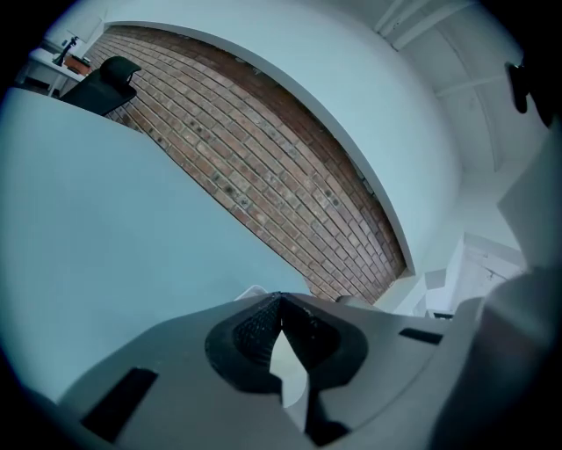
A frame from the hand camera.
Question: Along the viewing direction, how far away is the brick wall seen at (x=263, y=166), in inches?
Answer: Looks like 25.3 inches.

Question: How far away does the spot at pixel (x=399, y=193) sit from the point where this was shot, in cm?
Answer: Roughly 64.8 centimeters.

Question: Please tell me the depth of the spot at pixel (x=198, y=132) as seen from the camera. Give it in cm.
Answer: Estimated at 54.8 centimeters.

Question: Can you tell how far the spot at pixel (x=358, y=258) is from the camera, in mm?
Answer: The spot at pixel (x=358, y=258) sits about 870 millimeters away.

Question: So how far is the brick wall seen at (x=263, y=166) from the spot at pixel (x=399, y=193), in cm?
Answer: That's roughly 82.0 centimeters.

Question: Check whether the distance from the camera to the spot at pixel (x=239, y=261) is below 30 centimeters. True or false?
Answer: false

